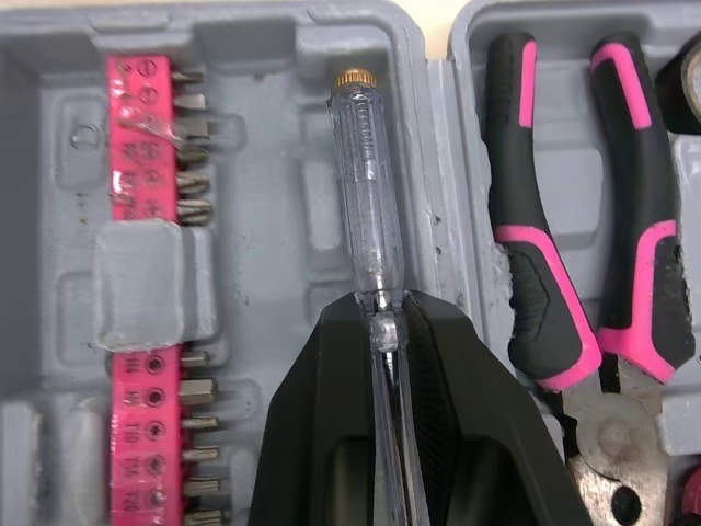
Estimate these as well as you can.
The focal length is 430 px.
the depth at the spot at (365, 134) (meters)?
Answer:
approximately 0.11 m
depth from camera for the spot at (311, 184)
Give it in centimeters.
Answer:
approximately 12 cm
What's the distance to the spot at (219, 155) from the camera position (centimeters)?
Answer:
approximately 12 cm
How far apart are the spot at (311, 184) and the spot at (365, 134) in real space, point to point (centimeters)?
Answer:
approximately 2 cm
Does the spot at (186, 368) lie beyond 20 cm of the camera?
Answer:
no
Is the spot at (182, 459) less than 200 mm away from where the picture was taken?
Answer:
yes
